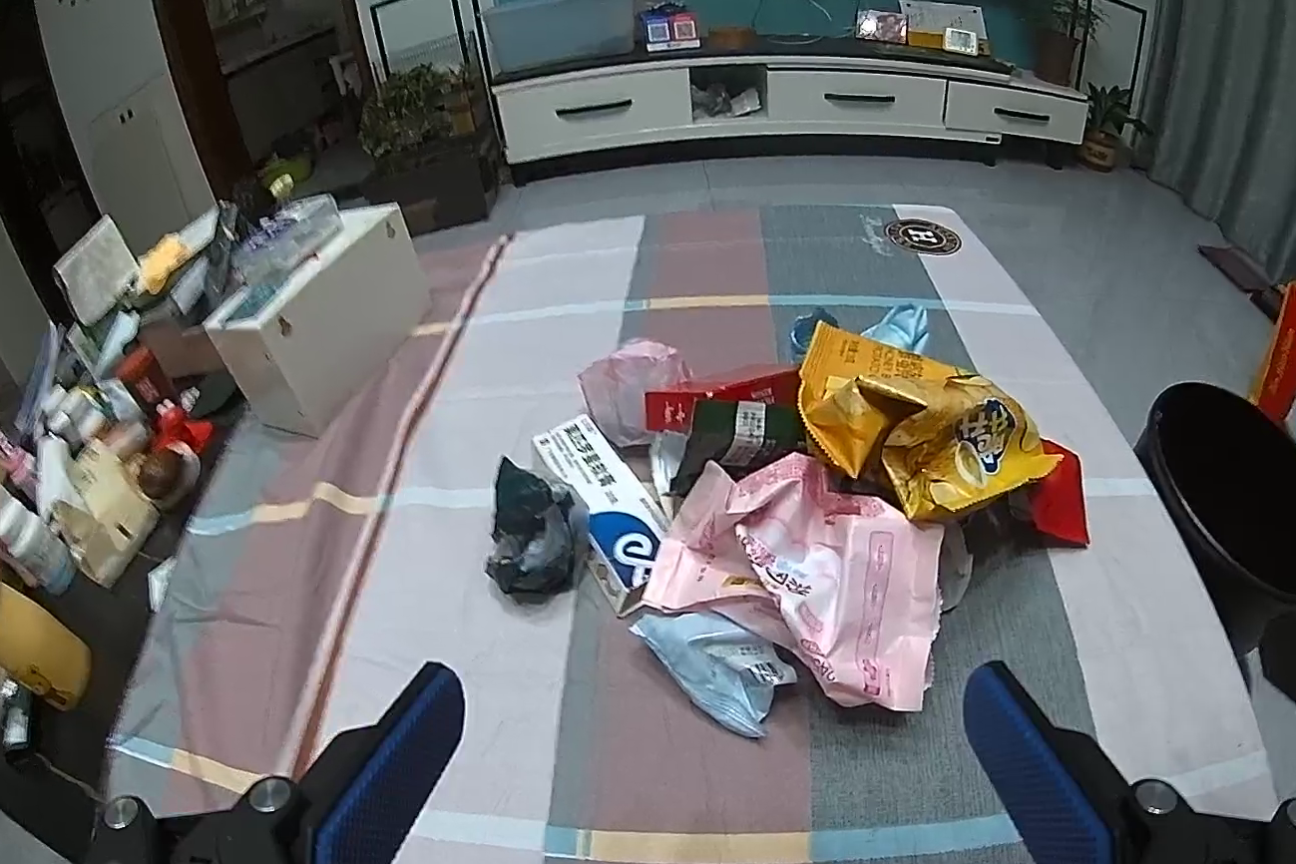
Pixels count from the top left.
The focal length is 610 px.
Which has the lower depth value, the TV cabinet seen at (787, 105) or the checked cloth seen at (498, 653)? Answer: checked cloth
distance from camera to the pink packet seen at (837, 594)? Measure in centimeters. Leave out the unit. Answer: 24.9
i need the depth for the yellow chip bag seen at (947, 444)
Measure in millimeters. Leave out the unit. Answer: 266
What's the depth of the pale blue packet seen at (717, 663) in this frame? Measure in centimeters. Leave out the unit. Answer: 27.8
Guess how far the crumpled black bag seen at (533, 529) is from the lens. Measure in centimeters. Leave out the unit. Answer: 30.9
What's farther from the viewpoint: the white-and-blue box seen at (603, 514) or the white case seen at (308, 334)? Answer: white case
